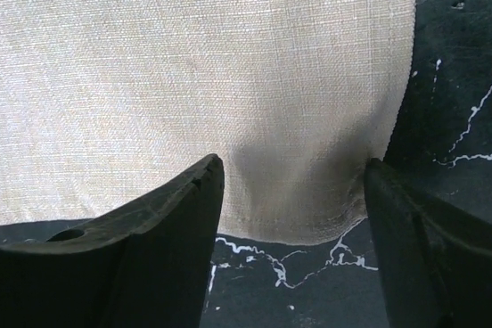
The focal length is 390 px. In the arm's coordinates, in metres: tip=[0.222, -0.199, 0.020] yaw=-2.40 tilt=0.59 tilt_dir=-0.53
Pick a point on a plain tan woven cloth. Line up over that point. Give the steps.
Plain tan woven cloth: pixel (159, 33)
Where the gripper would land: (295, 157)
Offset right in the picture ≈ -0.054 m
Offset up in the picture ≈ 0.048 m
Picture right, in the arm's axes = (cos(yaw), sin(yaw)) = (cos(-2.40), sin(-2.40)) = (-0.737, -0.675)
Picture up, in the arm's axes = (-sin(yaw), cos(yaw)) = (0.675, -0.737)
Move = offset right × picture right + offset up × picture up = -0.054 × (-0.737, -0.675) + 0.048 × (0.675, -0.737) = (0.072, 0.001) m
New position = tip + move = (0.222, -0.199) + (0.072, 0.001) = (0.294, -0.198) m
Distance to move = √(0.072² + 0.001²) = 0.072 m
Lined up to begin with (within 0.02 m)? 0.072 ≥ 0.02, so no
